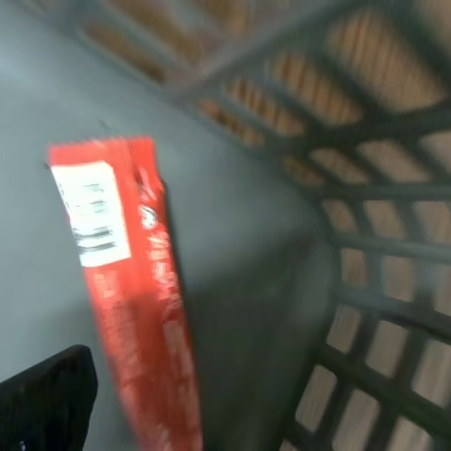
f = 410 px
What's the physical length of the white barcode label?
3 centimetres
How much distance separates the camera from the white barcode label?
a) 3 centimetres
b) 13 centimetres
c) 5 centimetres
d) 8 centimetres
b)
